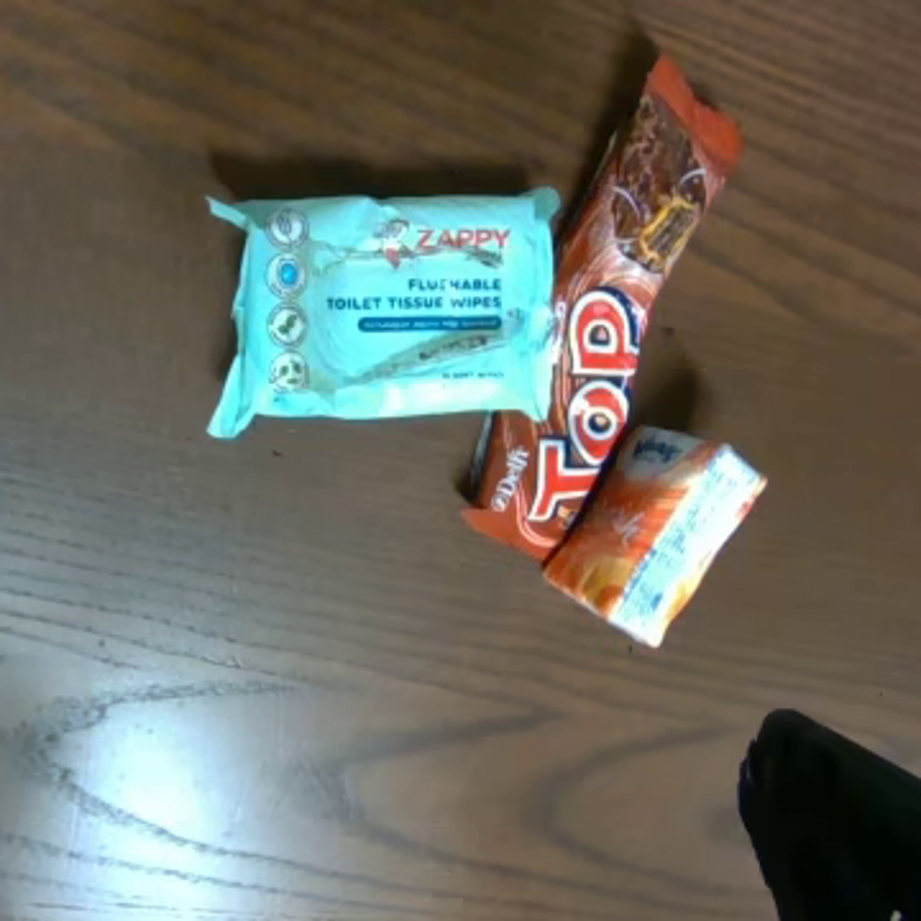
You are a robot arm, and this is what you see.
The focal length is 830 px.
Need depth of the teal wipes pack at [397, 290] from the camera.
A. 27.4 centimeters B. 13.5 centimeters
A. 27.4 centimeters
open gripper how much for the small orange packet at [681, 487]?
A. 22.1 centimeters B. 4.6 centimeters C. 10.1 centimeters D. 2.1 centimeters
B. 4.6 centimeters
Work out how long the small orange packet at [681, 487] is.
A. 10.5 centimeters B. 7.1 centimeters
B. 7.1 centimeters
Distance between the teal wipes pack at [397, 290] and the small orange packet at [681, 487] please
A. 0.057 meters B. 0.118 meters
B. 0.118 meters
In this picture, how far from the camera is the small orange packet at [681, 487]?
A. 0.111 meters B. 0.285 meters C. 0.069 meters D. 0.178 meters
B. 0.285 meters
